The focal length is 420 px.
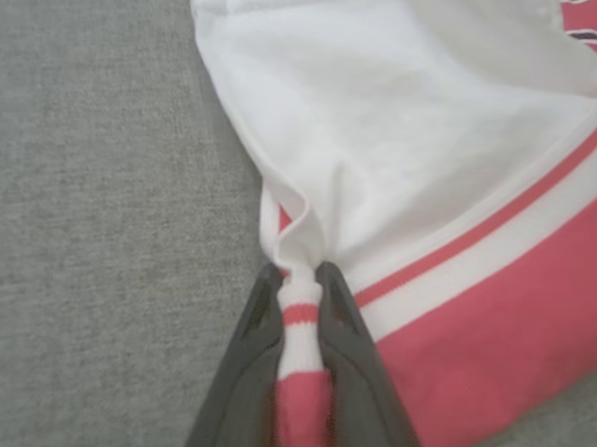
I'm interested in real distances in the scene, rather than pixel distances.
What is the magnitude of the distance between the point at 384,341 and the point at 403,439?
0.033m

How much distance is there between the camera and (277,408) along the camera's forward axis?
7.0 centimetres

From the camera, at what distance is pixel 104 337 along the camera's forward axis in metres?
0.088

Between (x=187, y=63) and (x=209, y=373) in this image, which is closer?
(x=209, y=373)

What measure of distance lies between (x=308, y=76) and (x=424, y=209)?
0.049 m

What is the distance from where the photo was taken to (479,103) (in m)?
0.110

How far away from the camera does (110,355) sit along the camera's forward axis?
0.087 meters

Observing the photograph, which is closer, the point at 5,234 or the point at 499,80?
the point at 5,234

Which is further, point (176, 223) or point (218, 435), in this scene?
point (176, 223)

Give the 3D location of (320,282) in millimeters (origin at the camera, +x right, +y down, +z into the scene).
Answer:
(5, 13, 90)

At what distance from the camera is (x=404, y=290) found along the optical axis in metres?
0.097

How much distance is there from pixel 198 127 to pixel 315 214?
0.047 meters

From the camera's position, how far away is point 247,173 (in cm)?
11.3

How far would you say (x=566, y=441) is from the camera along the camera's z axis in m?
0.094

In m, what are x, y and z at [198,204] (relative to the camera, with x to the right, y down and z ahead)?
(-0.026, -0.005, 0.107)

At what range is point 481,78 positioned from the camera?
11.6cm

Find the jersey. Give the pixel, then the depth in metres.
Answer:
(571,255), 0.100 metres

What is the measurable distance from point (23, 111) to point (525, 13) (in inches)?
5.97
